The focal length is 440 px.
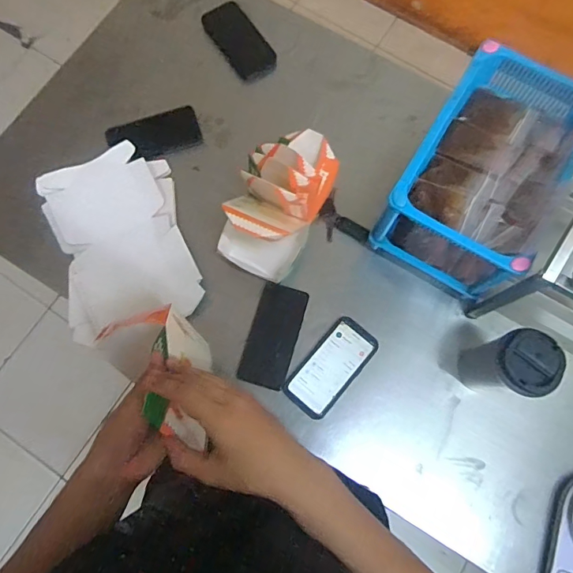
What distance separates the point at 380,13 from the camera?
1884mm

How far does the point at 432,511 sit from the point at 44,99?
95.1cm

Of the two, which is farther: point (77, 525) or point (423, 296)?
point (423, 296)

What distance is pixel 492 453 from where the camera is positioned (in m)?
0.67

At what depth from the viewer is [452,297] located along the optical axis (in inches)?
29.17

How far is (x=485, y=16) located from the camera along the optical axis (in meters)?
1.57

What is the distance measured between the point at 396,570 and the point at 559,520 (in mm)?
372

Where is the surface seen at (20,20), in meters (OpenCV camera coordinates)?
(-1.096, -1.096, 1.833)

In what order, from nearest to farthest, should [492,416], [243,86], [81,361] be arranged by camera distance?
[492,416] → [243,86] → [81,361]

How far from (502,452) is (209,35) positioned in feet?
2.94

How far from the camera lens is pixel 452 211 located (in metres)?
0.62

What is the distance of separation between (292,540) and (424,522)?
12.05 inches

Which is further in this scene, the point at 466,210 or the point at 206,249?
the point at 206,249

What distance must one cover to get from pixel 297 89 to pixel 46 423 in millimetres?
1210

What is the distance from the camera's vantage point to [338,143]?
2.707ft

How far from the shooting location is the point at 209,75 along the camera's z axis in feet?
2.76

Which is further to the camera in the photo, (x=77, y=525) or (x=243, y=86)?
(x=243, y=86)

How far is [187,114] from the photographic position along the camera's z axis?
828 mm

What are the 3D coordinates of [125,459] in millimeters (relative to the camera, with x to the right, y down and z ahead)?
(-158, 170, 436)

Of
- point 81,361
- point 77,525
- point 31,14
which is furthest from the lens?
point 31,14

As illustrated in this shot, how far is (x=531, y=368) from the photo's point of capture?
1.887ft

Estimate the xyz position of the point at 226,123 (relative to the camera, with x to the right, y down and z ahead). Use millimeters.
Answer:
(-113, -306, 833)

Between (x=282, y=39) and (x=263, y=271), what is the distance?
487 millimetres
